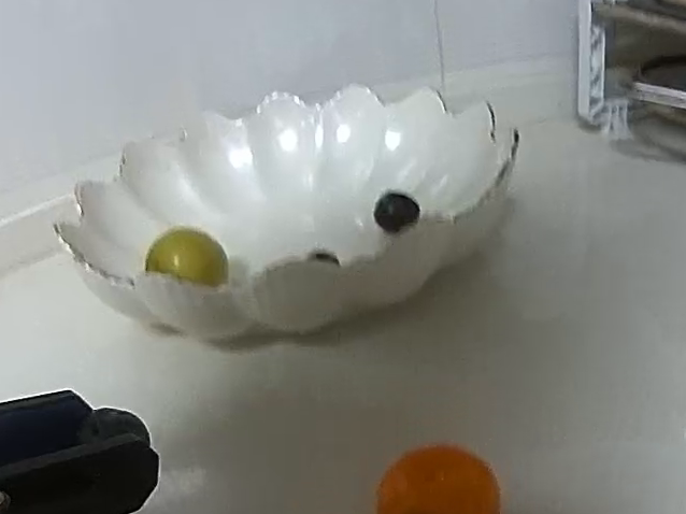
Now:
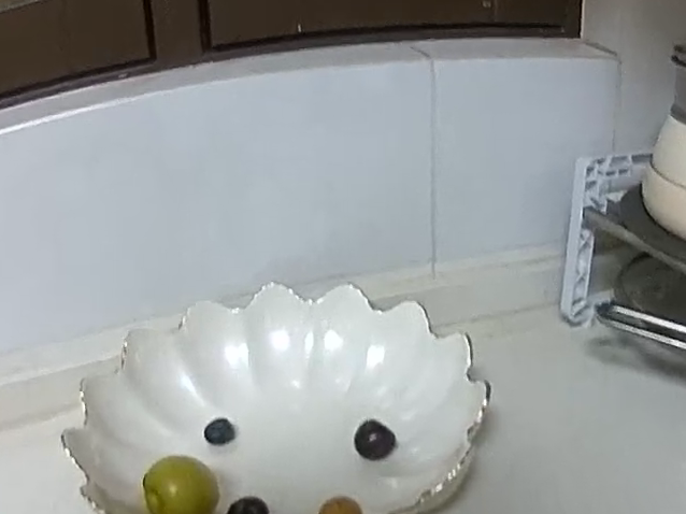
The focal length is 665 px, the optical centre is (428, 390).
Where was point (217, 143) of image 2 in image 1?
out of view
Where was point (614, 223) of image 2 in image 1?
[624, 8]
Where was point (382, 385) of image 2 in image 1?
[400, 168]
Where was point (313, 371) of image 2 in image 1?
[325, 166]
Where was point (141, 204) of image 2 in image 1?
[138, 21]
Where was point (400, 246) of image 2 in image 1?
[407, 55]
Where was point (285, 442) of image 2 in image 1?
[299, 232]
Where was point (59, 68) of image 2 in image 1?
out of view
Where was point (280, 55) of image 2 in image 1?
out of view
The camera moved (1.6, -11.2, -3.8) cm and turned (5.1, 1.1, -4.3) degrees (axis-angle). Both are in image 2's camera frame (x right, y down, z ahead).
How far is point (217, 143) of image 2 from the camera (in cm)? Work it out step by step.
Same point in image 1: out of view, so can't triangulate
Estimated depth ~ 46.4 cm
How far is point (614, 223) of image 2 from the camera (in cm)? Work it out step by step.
Same point in image 1: (624, 8)
Lens distortion: too large to triangulate
Estimated depth ~ 51.3 cm
